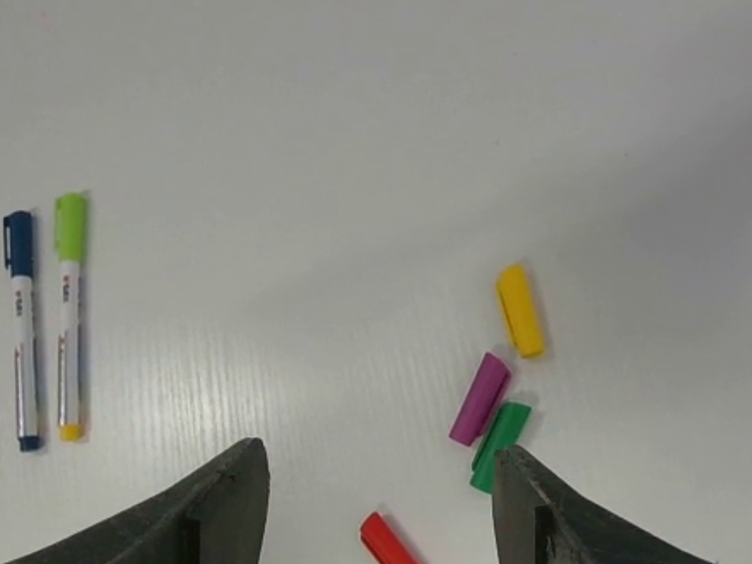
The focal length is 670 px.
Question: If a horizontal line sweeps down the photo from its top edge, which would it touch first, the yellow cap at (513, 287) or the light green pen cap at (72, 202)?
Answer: the light green pen cap

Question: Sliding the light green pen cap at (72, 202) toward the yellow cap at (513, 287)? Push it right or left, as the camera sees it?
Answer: right

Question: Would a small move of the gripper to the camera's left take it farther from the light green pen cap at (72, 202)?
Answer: no

